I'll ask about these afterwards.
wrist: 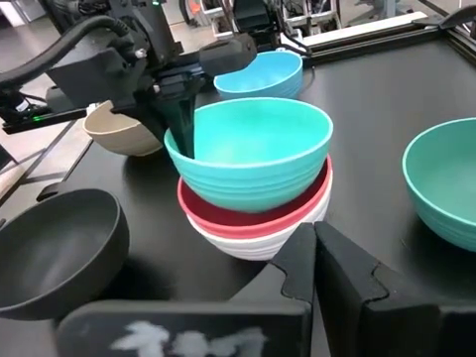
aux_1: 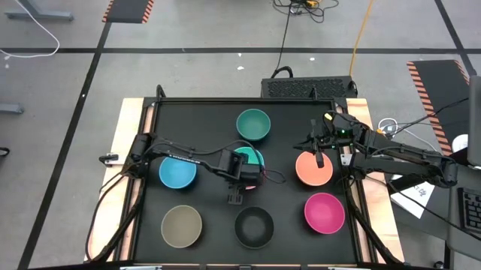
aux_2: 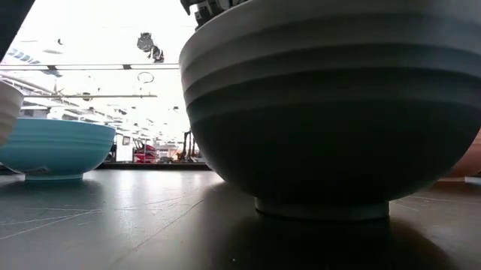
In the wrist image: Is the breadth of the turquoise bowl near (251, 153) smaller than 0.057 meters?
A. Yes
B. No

B.

